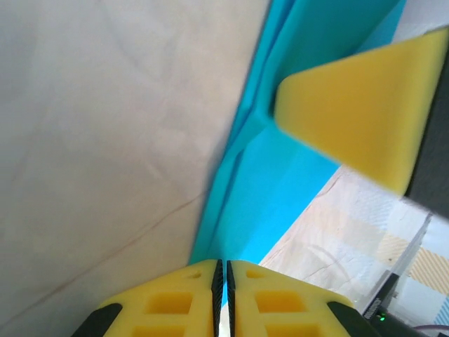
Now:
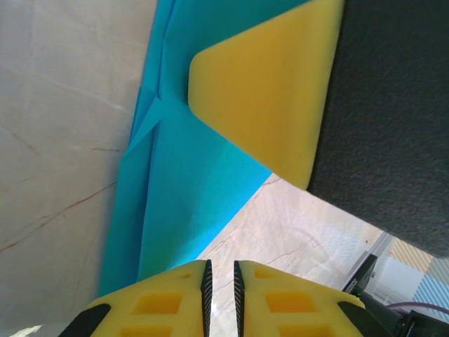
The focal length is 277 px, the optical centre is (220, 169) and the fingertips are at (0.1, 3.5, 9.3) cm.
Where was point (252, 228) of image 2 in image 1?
[299, 242]
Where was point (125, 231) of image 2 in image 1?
[210, 236]
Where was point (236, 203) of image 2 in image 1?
[294, 215]
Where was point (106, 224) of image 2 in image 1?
[198, 228]
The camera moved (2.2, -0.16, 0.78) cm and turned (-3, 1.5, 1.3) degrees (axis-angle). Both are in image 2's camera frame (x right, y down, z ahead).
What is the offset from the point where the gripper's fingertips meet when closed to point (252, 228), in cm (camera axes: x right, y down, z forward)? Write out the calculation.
Match in image 1: (299, 242)
Lens distortion: small
Without the rotation = (299, 242) rotated by (3, -1.5, -1.3) degrees = (292, 225)
Disparity in x = 292 − 252 = 40 px
Pixels from centre = 292 − 220 = 72 px
Depth = (focal length × move right − pixels from centre × move ahead) ÷ disparity = (277 × 2.2 − 72 × 0.78) ÷ 40 = (609.4 − 56.16) ÷ 40 = 553.24 ÷ 40 = 13.8 cm
Right of the camera = (x − centre x) × depth ÷ focal length = (252 − 220) × 13.8 ÷ 277 = 1.6 cm
Down from the camera = (y − centre y) × depth ÷ focal length = (228 − 169) × 13.8 ÷ 277 = 2.9 cm
Offset = (right, down, depth) − fingertips = (1.6, 2.9, 13.8) − (0.1, 3.5, 9.3) = (1.5, -0.6, 4.5) cm
Would the fingertips close on that exact spot? no
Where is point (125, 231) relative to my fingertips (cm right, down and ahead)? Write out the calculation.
Match in image 1: (210, 236)
Lens distortion: small
Without the rotation = (210, 236) rotated by (3, -1.5, -1.3) degrees = (204, 221)
Disparity in x = 204 − 125 = 79 px
Pixels from centre = 204 − 220 = -16 px
Depth = (focal length × move right − pixels from centre × move ahead) ÷ disparity = (277 × 2.2 − (-16) × 0.78) ÷ 79 = (609.4 − (-12.48)) ÷ 79 = 621.88 ÷ 79 = 7.9 cm
Right of the camera = (x − centre x) × depth ÷ focal length = (125 − 220) × 7.9 ÷ 277 = -2.7 cm
Down from the camera = (y − centre y) × depth ÷ focal length = (231 − 169) × 7.9 ÷ 277 = 1.8 cm
Offset = (right, down, depth) − fingertips = (-2.7, 1.8, 7.9) − (0.1, 3.5, 9.3) = (-2.8, -1.7, -1.4) cm
Would the fingertips close on that exact spot? no
